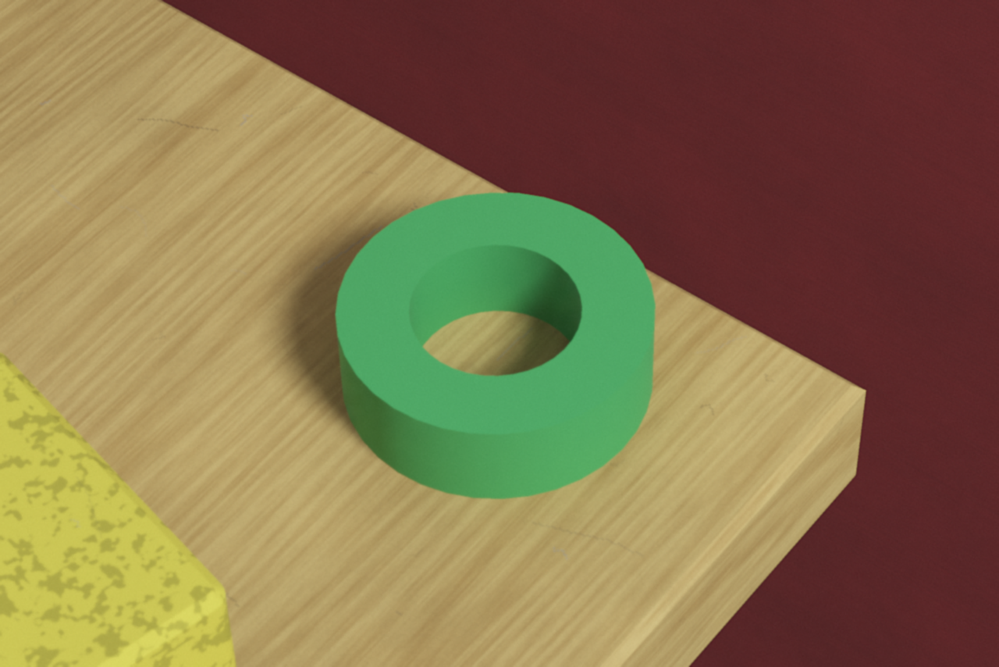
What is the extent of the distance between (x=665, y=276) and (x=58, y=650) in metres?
0.634

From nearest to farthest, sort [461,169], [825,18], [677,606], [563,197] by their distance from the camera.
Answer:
[677,606] < [461,169] < [825,18] < [563,197]

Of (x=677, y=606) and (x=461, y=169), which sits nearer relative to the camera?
(x=677, y=606)

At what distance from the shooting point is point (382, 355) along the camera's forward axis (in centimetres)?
53.6

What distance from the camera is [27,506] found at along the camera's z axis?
0.490 meters

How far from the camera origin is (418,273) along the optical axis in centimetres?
54.9

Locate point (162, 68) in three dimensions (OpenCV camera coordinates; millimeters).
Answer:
(-70, -55, 613)

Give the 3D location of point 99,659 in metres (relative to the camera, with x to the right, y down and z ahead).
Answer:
(-0.064, 0.052, 0.470)

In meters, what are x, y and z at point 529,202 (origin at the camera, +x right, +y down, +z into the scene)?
(0.006, -0.025, 0.561)

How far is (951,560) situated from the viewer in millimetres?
1085

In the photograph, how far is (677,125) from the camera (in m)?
1.024

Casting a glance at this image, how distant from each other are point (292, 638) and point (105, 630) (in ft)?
0.176

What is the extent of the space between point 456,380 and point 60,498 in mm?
80

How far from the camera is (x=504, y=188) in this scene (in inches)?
44.02

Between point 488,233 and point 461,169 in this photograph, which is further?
point 461,169

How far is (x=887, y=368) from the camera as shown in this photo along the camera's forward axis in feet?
3.398

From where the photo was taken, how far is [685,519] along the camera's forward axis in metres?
0.535

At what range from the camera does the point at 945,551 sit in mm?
1084

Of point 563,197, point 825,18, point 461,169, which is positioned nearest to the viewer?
point 461,169

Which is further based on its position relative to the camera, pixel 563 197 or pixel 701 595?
pixel 563 197

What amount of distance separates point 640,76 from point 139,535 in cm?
55.9

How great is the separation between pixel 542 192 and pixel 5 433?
2.020ft
